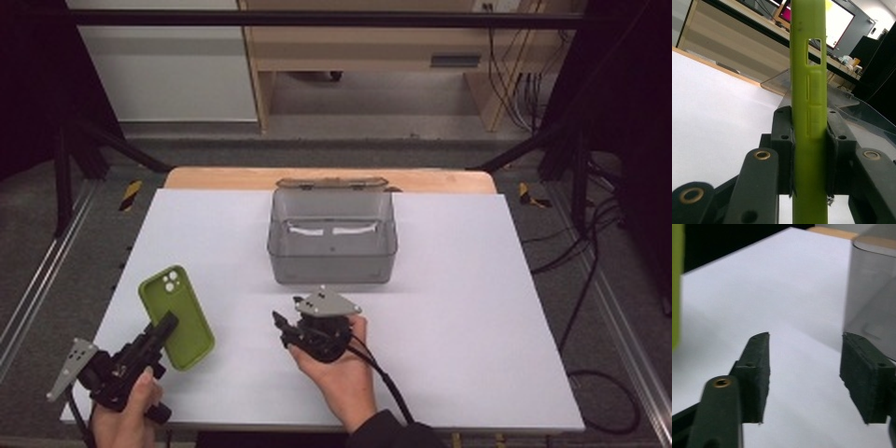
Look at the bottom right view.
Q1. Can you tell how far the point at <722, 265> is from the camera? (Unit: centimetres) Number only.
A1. 39.2

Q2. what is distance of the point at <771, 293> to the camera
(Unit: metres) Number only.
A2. 0.303

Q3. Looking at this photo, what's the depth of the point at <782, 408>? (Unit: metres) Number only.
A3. 0.173

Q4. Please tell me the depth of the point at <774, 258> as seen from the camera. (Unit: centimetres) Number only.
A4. 39.2

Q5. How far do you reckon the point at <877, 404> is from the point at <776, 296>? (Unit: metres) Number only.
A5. 0.243

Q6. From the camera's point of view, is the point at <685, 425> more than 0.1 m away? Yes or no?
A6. No

